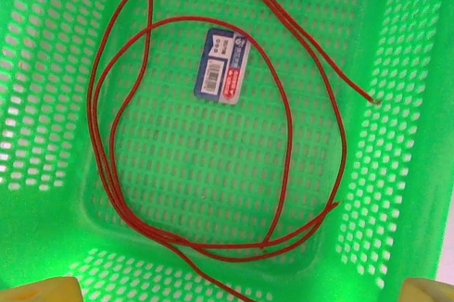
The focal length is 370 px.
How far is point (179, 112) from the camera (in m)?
0.279
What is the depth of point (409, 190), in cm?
17.7
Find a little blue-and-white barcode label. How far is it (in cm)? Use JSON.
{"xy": [221, 72], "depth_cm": 27.4}
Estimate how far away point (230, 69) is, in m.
0.274
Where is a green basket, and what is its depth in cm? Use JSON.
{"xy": [397, 12], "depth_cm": 23.3}
